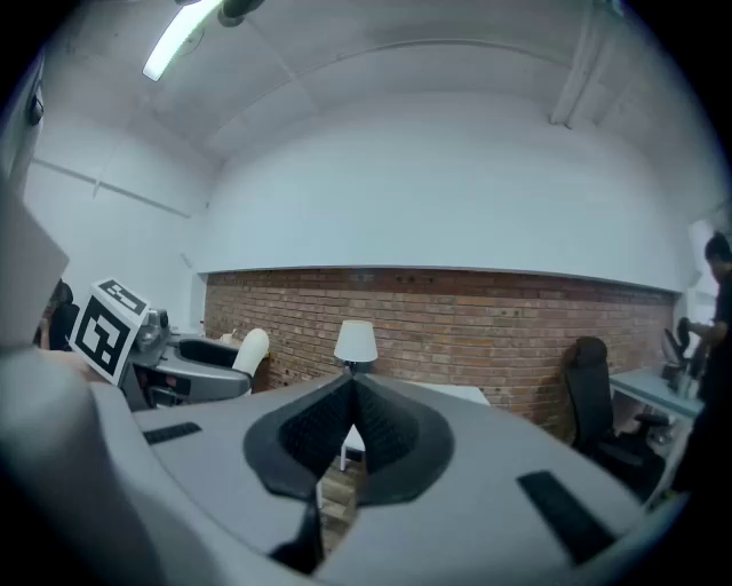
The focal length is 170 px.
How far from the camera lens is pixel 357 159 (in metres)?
1.043

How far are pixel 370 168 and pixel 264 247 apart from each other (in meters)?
0.954

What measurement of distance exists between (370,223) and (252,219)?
1.087m

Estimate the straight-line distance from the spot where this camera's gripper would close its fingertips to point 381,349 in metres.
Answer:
0.966

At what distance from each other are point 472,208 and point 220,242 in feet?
7.070

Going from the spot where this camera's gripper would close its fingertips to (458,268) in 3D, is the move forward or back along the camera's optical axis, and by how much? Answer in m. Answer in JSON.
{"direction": "forward", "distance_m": 0.733}

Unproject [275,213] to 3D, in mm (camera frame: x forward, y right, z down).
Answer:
(1210, -690, -620)

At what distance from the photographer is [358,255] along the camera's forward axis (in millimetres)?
970

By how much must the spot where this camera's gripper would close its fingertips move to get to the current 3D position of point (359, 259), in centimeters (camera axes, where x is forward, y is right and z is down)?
(86.0, -1.0, -23.9)

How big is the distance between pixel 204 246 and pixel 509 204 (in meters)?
2.791

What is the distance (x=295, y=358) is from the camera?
1192 millimetres

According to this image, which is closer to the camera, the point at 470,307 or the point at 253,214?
the point at 470,307

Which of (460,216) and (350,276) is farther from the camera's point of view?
(350,276)

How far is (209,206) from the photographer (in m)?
1.640

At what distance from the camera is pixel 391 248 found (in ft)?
3.012

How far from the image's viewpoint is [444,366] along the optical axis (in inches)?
35.23

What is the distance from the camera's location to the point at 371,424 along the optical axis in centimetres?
8.9

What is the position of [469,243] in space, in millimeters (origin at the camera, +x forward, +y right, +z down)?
(800, 556, -255)

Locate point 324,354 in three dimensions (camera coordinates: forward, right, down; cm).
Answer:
(112.6, -26.2, 42.4)

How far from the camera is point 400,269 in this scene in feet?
3.380

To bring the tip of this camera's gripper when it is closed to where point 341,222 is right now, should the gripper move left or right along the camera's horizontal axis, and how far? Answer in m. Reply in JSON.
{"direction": "left", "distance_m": 0.125}

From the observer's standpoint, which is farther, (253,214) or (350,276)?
(253,214)

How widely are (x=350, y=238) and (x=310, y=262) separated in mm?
298

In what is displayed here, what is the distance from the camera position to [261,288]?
1.365m

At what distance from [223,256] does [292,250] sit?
2.931ft
